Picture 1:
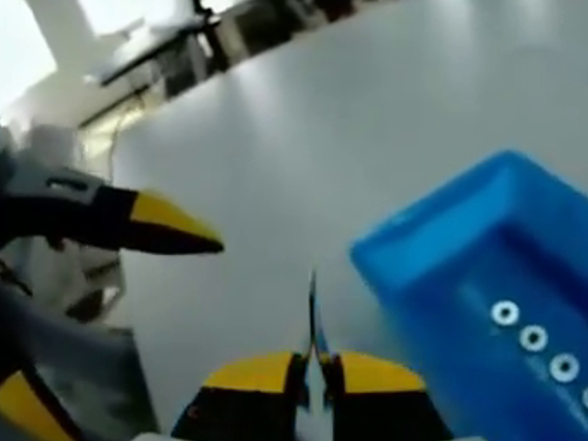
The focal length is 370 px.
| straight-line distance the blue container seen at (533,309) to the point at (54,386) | 31.5 centimeters |
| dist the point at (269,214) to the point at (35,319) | 21.3 centimeters |
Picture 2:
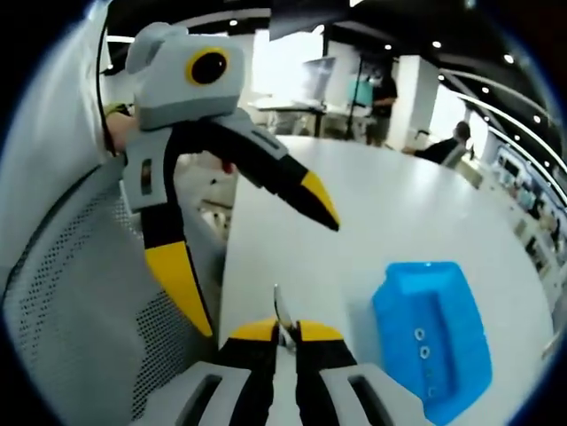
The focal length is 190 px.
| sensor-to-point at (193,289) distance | 8.7 centimeters |
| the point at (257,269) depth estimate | 21.1 centimeters |
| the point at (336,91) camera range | 308.5 centimeters |
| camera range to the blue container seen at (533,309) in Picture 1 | 17.5 centimeters |
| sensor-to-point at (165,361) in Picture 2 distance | 11.7 centimeters |
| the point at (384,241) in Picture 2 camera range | 26.2 centimeters |
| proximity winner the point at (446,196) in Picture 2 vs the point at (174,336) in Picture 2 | the point at (174,336) in Picture 2 |
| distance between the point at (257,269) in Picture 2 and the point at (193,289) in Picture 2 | 12.6 centimeters |
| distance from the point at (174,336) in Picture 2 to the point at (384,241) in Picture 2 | 30.2 centimeters |
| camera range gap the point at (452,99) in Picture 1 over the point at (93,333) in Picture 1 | 12.9 centimeters |
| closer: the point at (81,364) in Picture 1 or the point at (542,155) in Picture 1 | the point at (81,364) in Picture 1 |
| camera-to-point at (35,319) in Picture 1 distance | 19.8 centimeters |
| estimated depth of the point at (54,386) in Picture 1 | 20.1 centimeters |
